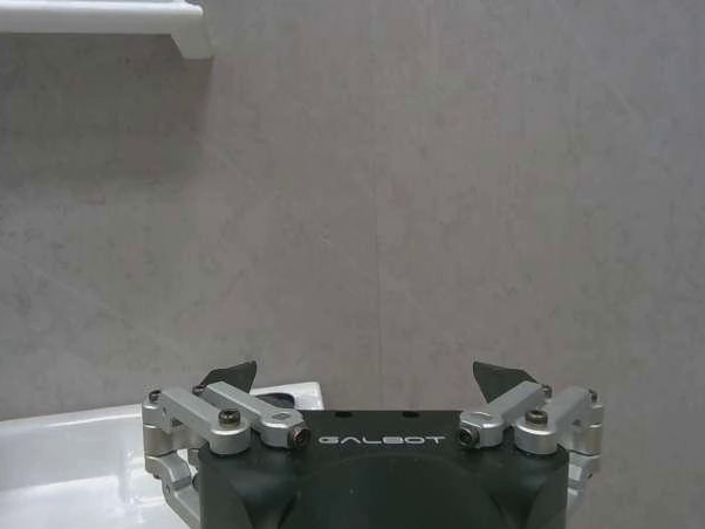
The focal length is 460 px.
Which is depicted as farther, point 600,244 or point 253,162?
point 600,244

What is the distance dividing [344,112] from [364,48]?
7.0cm

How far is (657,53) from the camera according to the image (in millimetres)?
564

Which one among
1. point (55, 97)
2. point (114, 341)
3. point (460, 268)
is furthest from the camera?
point (460, 268)

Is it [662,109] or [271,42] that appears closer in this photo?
[271,42]

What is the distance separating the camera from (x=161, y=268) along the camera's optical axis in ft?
1.588

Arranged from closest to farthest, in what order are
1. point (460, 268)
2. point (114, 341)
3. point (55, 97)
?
point (55, 97) → point (114, 341) → point (460, 268)

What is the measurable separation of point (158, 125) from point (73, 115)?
0.259ft

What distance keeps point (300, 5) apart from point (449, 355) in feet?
1.433

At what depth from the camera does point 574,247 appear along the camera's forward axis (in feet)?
1.945

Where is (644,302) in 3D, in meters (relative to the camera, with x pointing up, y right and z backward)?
(-0.053, 0.403, -0.635)

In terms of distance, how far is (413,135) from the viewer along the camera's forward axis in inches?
20.38

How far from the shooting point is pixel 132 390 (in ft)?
1.651

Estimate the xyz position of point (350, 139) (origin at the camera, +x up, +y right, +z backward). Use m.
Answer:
(0.137, -0.002, -0.503)

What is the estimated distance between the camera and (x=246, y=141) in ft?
1.568

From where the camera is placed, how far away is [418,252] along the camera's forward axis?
0.548 metres

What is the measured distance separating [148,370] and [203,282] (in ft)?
0.386

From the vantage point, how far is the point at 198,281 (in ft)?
1.627

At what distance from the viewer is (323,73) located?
0.482 metres

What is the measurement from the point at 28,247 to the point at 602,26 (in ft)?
2.234

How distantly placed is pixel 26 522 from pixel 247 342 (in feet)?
0.878

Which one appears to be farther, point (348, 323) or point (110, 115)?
point (348, 323)

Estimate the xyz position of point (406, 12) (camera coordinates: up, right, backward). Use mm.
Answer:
(270, 58, -488)
